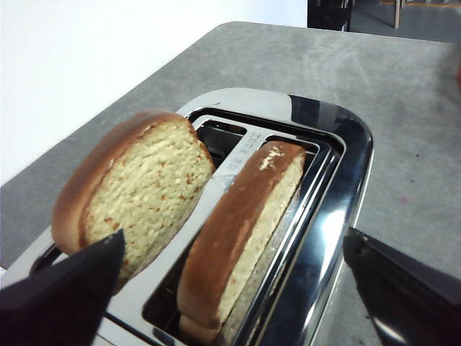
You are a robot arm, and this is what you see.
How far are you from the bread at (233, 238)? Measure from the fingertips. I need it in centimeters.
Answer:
The gap is 0.6 centimeters.
